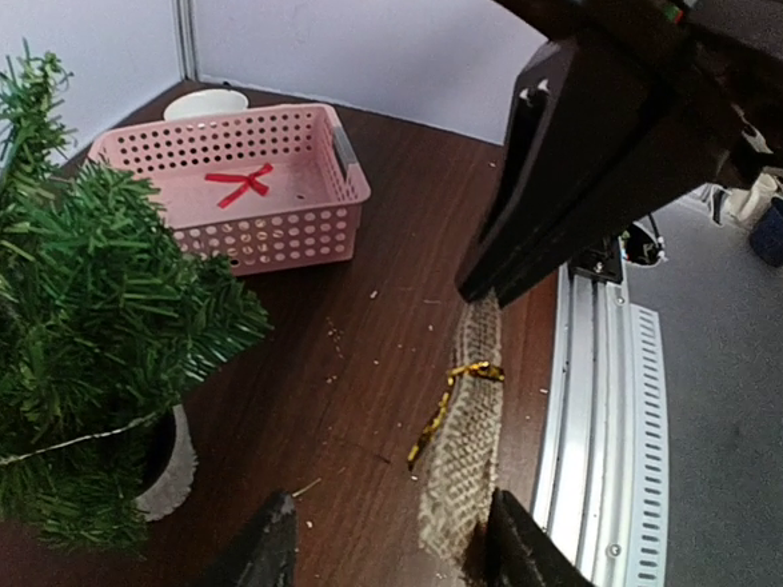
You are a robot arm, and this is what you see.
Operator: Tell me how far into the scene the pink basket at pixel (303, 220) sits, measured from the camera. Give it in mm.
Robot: 397
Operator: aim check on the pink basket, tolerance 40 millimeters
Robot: No
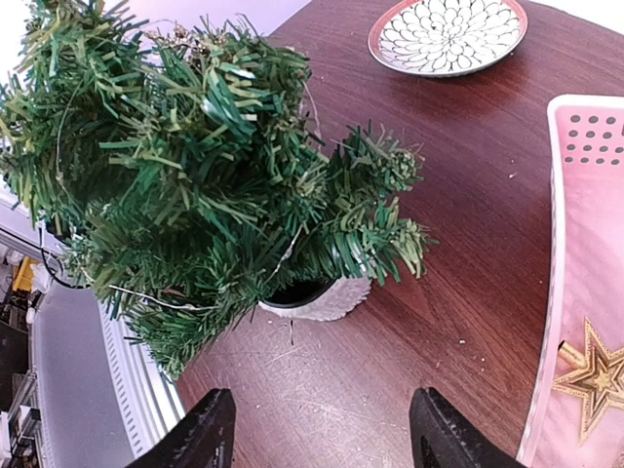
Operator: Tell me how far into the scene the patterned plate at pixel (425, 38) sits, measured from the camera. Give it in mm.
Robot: 372
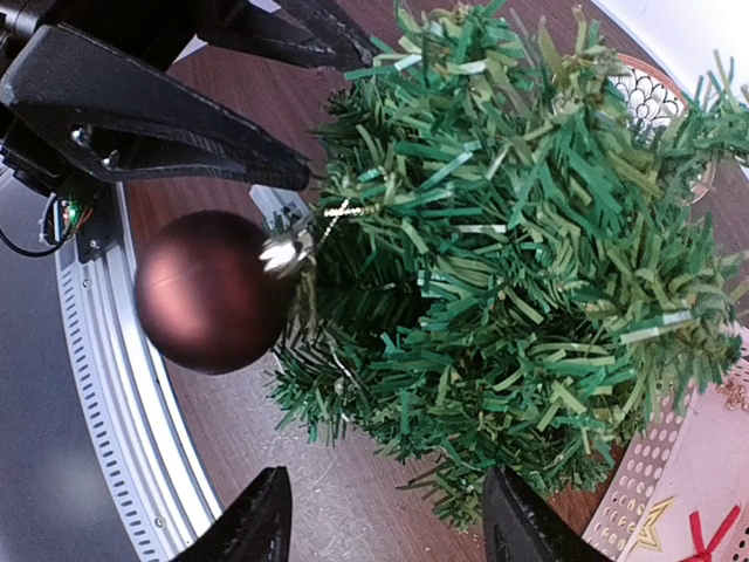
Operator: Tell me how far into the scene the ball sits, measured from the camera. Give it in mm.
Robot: 95
